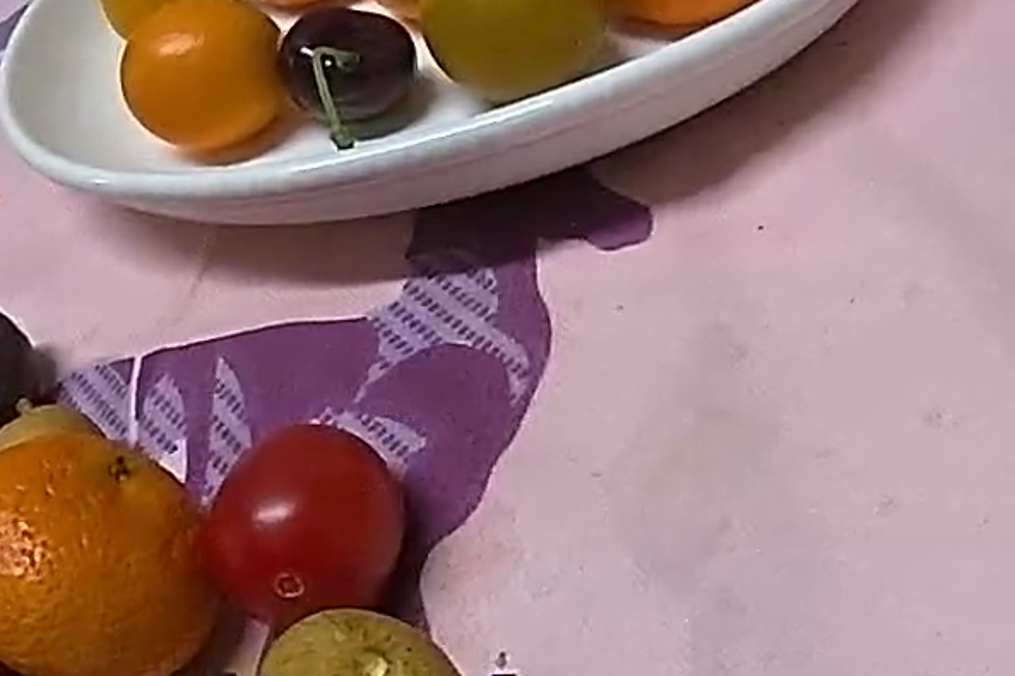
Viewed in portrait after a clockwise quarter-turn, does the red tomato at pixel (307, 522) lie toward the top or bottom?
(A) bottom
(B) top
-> B
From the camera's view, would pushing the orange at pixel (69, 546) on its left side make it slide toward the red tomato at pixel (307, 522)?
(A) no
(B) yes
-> B
